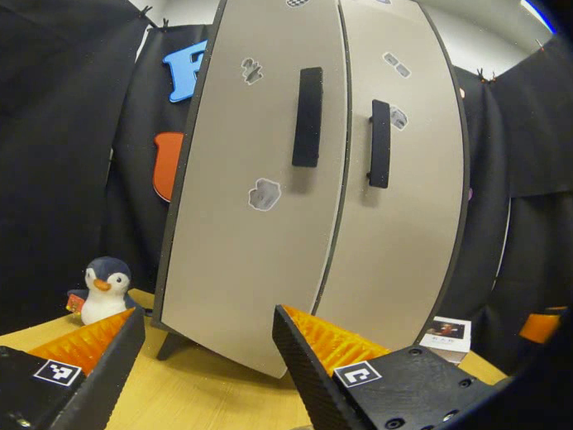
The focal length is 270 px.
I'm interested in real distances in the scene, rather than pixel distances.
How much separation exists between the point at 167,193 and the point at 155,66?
67.8 cm

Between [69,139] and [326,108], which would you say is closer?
[326,108]

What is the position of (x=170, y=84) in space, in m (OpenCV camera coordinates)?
(-0.458, -0.630, 0.910)

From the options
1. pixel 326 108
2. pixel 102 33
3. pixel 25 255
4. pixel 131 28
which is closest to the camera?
pixel 326 108

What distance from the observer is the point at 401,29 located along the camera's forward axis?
295 millimetres

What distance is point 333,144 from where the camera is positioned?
1.017ft

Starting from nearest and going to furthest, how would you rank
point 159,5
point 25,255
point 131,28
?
1. point 25,255
2. point 131,28
3. point 159,5

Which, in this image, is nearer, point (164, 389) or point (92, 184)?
point (164, 389)

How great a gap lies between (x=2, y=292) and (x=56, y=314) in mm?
252

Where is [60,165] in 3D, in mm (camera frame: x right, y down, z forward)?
(-708, -172, 601)

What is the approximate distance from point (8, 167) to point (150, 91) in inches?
26.99

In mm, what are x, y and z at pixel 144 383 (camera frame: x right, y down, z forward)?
(-218, 354, 332)

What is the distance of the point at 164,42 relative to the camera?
91.7cm

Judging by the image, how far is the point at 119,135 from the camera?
843mm

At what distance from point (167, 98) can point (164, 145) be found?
0.251 m

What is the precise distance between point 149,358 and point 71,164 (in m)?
0.730

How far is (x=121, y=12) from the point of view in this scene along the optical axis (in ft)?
2.120

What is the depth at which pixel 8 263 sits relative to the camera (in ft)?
1.424

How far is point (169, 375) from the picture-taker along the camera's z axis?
0.382 metres

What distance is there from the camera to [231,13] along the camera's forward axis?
0.376 m

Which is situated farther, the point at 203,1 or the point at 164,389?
the point at 203,1

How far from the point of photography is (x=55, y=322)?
0.389 m

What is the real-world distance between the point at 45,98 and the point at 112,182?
1.512 ft
